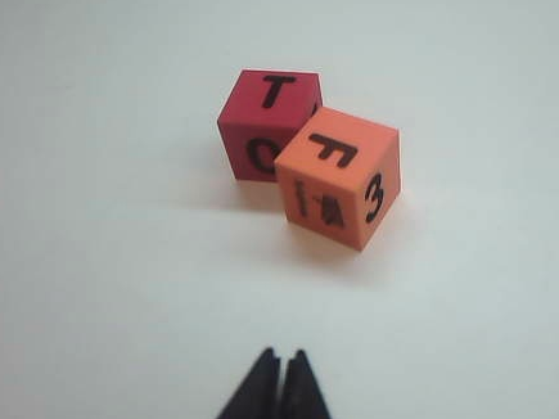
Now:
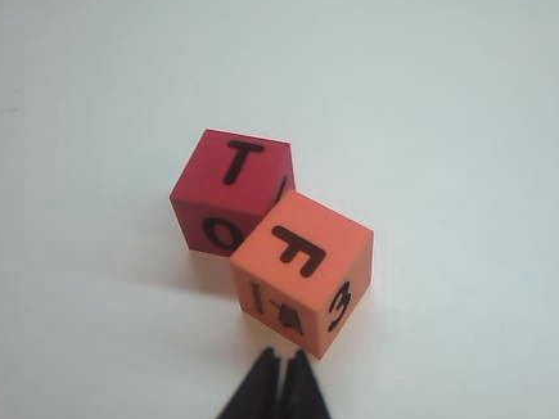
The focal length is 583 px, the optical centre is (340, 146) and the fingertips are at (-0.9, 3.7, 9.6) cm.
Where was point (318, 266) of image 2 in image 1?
[352, 159]
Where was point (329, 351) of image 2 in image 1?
[369, 244]
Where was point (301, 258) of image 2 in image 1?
[336, 155]
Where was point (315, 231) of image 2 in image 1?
[346, 134]
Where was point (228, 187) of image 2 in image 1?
[266, 110]
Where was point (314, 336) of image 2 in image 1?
[354, 224]
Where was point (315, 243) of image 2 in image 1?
[347, 143]
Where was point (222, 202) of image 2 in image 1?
[263, 121]
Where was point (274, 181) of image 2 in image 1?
[306, 104]
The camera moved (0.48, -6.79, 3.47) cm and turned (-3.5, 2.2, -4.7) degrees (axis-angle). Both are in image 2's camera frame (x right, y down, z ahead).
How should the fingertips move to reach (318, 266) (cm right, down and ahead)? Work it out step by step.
Same point in image 1: (352, 159)
Lens distortion: small
With the camera's turn undone = (352, 159) rotated by (3.5, -2.2, 4.7) degrees = (330, 123)
Shift in y = 123 - 266 = -143 px
Pixels from centre = 123 - 146 = -23 px
Depth = (focal length * move down - pixels from centre * move ahead) / shift = (583 * (-6.79) - (-23) * 3.47) / (-143) = (-3958.57 - (-79.81)) / (-143) = -3878.76 / (-143) = 27.1 cm
Right of the camera = (x - centre x) * depth / focal length = (318 - 340) * 27.1 / 583 = -1.0 cm
Down from the camera = (y - centre y) * depth / focal length = (266 - 146) * 27.1 / 583 = 5.6 cm
Offset = (right, down, depth) - fingertips = (-1.0, 5.6, 27.1) - (-0.9, 3.7, 9.6) = (-0.1, 1.9, 17.5) cm
Would closing now pinch that exact spot? no
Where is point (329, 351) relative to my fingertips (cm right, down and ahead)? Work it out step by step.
Same point in image 1: (369, 244)
Lens distortion: small
With the camera's turn undone = (369, 244) rotated by (3.5, -2.2, 4.7) degrees = (340, 209)
Shift in y = 209 - 351 = -142 px
Pixels from centre = 209 - 146 = 63 px
Depth = (focal length * move down - pixels from centre * move ahead) / shift = (583 * (-6.79) - 63 * 3.47) / (-142) = (-3958.57 - 218.61) / (-142) = -4177.18 / (-142) = 29.4 cm
Right of the camera = (x - centre x) * depth / focal length = (329 - 340) * 29.4 / 583 = -0.6 cm
Down from the camera = (y - centre y) * depth / focal length = (351 - 146) * 29.4 / 583 = 10.3 cm
Offset = (right, down, depth) - fingertips = (-0.6, 10.3, 29.4) - (-0.9, 3.7, 9.6) = (0.3, 6.6, 19.8) cm
Would closing now pinch that exact spot? no
